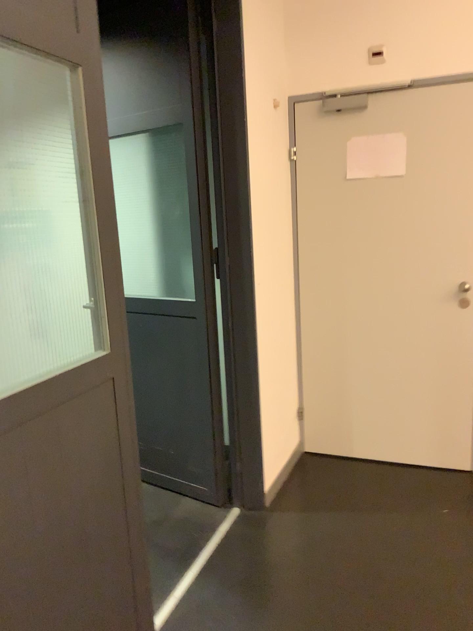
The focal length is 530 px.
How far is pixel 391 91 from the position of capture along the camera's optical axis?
264 cm

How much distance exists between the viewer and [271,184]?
2.69 m

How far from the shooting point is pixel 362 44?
8.74 ft

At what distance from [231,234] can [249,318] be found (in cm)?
39

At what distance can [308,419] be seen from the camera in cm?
315

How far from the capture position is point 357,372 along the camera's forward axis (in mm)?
2990

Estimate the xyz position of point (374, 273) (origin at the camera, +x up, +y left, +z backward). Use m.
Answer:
(0.22, -0.74, -2.85)

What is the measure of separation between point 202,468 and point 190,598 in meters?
0.74

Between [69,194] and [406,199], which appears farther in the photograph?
[406,199]

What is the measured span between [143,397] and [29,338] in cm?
154

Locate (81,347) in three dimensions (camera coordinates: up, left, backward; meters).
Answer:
(-0.10, 0.44, -1.49)

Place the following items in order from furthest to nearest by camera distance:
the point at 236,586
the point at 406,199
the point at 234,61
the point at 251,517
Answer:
the point at 406,199 → the point at 251,517 → the point at 234,61 → the point at 236,586

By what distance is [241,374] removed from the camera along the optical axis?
2486mm

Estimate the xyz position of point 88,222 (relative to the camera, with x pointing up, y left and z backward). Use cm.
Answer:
(26, 43, -151)

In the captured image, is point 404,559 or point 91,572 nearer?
point 91,572

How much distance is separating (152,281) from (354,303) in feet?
3.66

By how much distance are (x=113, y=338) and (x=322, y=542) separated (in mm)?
1366

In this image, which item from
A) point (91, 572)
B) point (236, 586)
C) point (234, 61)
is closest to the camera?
point (91, 572)

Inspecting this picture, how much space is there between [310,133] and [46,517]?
2279 millimetres

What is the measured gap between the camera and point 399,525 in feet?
7.84

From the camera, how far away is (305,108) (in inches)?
111

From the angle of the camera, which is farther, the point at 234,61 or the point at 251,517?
the point at 251,517

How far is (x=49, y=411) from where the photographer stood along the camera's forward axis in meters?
1.36
